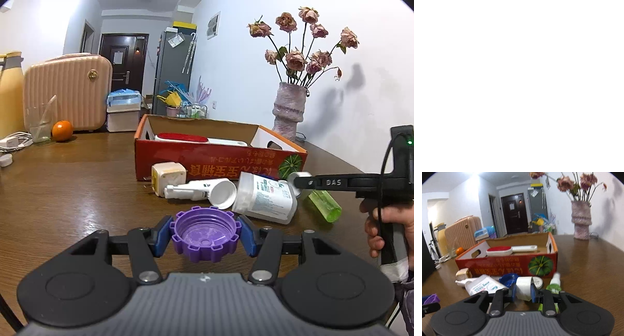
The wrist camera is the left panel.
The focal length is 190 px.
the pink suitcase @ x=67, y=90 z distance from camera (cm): 41
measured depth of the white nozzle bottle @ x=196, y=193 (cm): 26
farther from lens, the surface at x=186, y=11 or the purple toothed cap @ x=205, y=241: surface at x=186, y=11
